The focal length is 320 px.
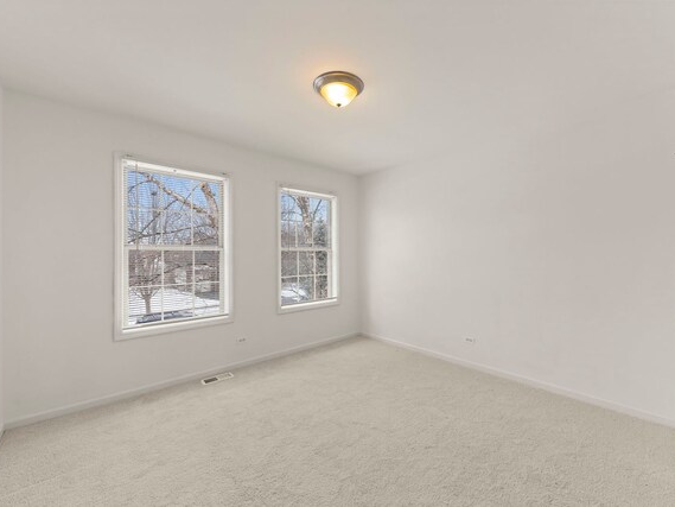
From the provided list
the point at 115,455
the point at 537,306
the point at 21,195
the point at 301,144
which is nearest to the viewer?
the point at 115,455

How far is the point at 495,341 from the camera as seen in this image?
11.5 ft

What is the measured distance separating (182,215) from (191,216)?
0.10 metres

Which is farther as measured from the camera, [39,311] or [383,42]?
[39,311]

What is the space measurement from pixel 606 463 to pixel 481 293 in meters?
1.89

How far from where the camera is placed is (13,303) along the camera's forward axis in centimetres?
258

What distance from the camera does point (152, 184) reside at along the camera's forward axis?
332 cm

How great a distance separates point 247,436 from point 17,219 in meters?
2.47

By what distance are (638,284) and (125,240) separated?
14.9 ft

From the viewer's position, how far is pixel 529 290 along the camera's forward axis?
3.24 metres

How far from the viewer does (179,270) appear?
3.50 m

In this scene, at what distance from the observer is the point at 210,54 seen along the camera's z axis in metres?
2.10

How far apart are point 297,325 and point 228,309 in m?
1.00

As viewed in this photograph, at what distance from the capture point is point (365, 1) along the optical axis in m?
1.65

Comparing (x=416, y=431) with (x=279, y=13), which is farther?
(x=416, y=431)

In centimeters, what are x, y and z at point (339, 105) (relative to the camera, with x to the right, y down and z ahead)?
(2, -114, 247)

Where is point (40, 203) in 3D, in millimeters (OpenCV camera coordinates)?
(-2414, -407, 2695)

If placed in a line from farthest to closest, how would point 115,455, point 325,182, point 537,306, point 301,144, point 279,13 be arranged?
1. point 325,182
2. point 301,144
3. point 537,306
4. point 115,455
5. point 279,13

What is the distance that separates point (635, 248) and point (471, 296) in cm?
157

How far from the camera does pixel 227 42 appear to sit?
1.99 m

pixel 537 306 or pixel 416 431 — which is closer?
pixel 416 431

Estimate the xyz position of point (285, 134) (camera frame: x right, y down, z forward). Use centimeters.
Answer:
(-56, -128, 347)

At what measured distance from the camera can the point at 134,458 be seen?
7.04 ft
